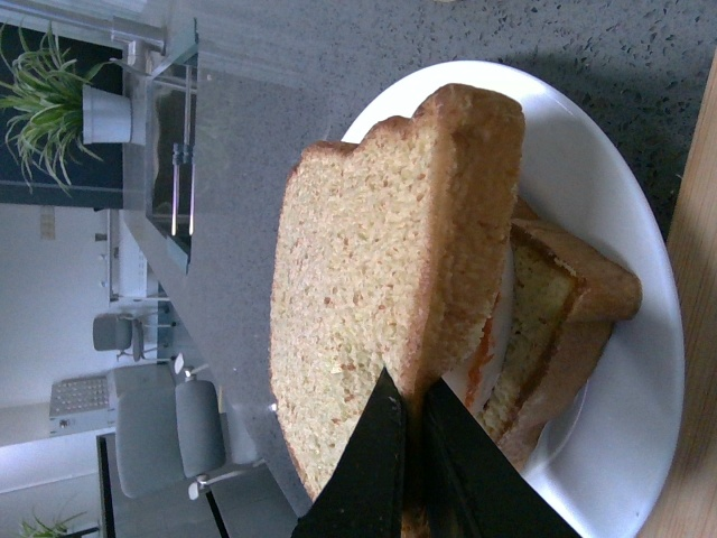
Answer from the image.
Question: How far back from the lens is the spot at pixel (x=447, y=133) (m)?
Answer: Approximately 0.080 m

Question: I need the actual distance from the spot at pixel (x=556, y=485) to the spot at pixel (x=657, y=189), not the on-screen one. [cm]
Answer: Approximately 9.0 cm

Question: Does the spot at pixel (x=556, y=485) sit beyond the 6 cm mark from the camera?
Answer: Yes

